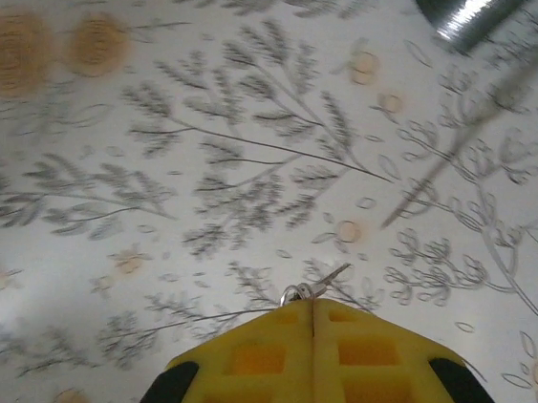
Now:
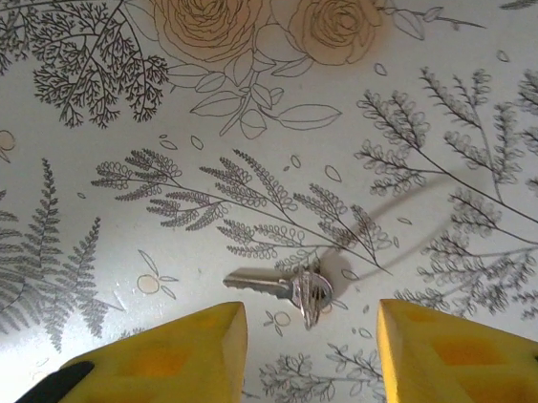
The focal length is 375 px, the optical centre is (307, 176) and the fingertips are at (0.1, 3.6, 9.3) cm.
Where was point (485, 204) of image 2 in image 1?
[228, 143]
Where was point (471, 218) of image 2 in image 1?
[221, 156]
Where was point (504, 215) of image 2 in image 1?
[245, 148]
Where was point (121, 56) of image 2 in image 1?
out of view
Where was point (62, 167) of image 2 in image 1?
out of view
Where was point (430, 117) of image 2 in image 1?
[172, 91]
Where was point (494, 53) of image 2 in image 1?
[201, 37]
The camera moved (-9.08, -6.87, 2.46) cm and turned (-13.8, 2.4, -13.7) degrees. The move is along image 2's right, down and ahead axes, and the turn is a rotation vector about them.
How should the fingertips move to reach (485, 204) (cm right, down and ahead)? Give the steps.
Match in image 1: (228, 143)
Lens distortion: small
Corrected for the turn = (228, 143) rotated by (13.8, -2.4, 13.7) degrees = (228, 27)
Shift in x = 228 - 485 = -257 px
Pixels from centre = 228 - 307 = -79 px
Depth = (focal length * move right - pixels from centre * move ahead) / shift = (375 * (-9.08) - (-79) * 2.46) / (-257) = (-3405 - (-194.34)) / (-257) = -3210.66 / (-257) = 12.5 cm
Right of the camera = (x - centre x) * depth / focal length = (485 - 307) * 12.5 / 375 = 5.9 cm
Down from the camera = (y - centre y) * depth / focal length = (204 - 176) * 12.5 / 375 = 0.9 cm
Offset = (right, down, depth) - fingertips = (5.9, 0.9, 12.5) - (0.1, 3.6, 9.3) = (5.8, -2.7, 3.2) cm
Between the fingers? no
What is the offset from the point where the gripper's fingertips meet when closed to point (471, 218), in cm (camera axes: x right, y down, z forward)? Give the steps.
Match in image 1: (221, 156)
Lens distortion: small
Corrected for the turn = (221, 156) rotated by (13.8, -2.4, 13.7) degrees = (218, 39)
Shift in x = 218 - 471 = -253 px
Pixels from centre = 218 - 307 = -89 px
Depth = (focal length * move right - pixels from centre * move ahead) / shift = (375 * (-9.08) - (-89) * 2.46) / (-253) = (-3405 - (-218.94)) / (-253) = -3186.06 / (-253) = 12.6 cm
Right of the camera = (x - centre x) * depth / focal length = (471 - 307) * 12.6 / 375 = 5.5 cm
Down from the camera = (y - centre y) * depth / focal length = (218 - 176) * 12.6 / 375 = 1.4 cm
Offset = (right, down, depth) - fingertips = (5.5, 1.4, 12.6) - (0.1, 3.6, 9.3) = (5.4, -2.2, 3.3) cm
Between the fingers? no
